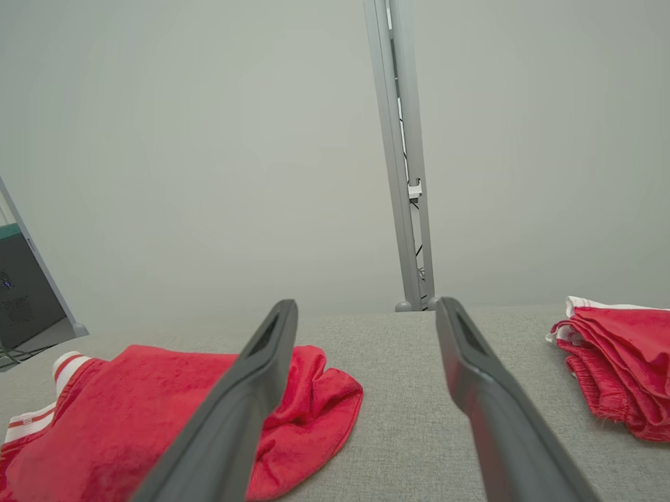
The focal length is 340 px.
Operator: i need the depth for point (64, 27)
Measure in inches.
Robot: 28 inches
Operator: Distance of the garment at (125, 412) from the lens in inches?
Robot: 9 inches
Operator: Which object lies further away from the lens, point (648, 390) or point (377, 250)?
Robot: point (377, 250)
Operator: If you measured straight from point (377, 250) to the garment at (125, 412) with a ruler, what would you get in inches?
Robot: 22 inches
